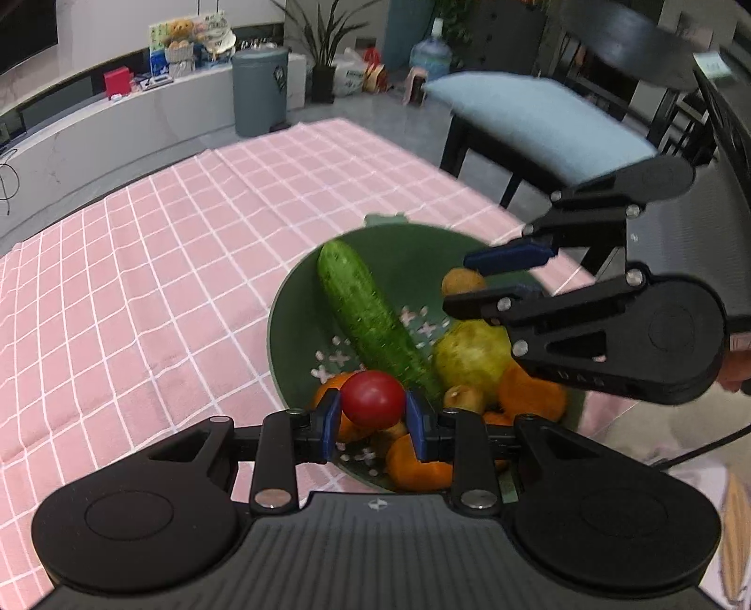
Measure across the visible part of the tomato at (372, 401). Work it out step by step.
Actual size ≈ 2.8 cm
Edge pixels: (372, 370), (372, 430)
Size in the image = 430 − 370 = 60 px
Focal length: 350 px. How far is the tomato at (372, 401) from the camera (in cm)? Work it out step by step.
Depth = focal length × actual size ÷ size in the image = 350 × 2.8 ÷ 60 = 16.3 cm
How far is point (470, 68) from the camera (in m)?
2.069
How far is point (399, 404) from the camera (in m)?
0.158
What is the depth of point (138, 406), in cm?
21.4
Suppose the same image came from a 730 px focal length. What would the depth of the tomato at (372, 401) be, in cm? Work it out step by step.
Depth = focal length × actual size ÷ size in the image = 730 × 2.8 ÷ 60 = 34.1 cm
